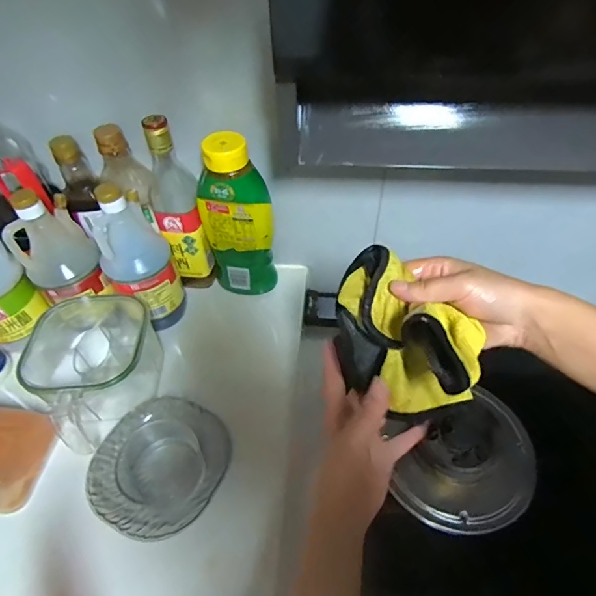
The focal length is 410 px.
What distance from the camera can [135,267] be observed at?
0.522 m

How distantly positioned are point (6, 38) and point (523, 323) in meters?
0.702

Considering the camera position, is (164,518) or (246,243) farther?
(246,243)

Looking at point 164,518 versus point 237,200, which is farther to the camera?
point 237,200

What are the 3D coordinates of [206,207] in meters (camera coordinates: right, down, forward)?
(-0.119, -0.118, 0.538)

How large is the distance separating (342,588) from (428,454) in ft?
0.835

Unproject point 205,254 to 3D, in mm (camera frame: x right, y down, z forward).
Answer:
(-137, -65, 607)

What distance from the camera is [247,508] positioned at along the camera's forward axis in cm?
44.0

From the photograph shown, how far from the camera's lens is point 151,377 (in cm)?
54.0

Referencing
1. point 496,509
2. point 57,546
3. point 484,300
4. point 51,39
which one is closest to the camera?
point 484,300

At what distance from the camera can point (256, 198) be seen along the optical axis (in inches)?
20.54

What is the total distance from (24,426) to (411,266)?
0.477 metres

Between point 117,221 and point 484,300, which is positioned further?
point 117,221

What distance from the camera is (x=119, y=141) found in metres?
0.508

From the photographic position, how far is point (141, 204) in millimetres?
546

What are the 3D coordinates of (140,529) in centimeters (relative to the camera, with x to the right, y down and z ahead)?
(-16.4, 24.2, 43.0)

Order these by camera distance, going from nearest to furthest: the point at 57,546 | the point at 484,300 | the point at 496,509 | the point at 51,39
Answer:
the point at 484,300
the point at 57,546
the point at 496,509
the point at 51,39

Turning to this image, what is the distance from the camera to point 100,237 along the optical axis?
48.2 centimetres

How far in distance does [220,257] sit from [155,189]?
0.414 ft

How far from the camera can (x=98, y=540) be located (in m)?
0.410

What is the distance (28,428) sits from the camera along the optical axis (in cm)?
48.9

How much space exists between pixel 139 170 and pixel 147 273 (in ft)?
0.450

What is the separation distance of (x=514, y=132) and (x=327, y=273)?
1.154 ft
